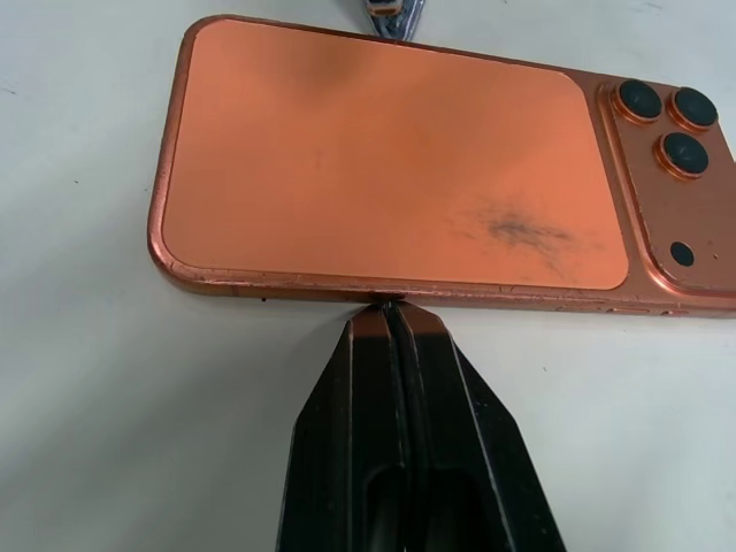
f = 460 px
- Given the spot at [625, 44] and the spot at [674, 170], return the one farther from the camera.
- The spot at [625, 44].
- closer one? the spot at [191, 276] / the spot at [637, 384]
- The spot at [191, 276].
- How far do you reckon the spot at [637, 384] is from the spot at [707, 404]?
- Roughly 0.018 meters.
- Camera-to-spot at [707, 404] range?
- Roughly 0.109 meters.
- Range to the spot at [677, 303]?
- Roughly 0.107 meters.
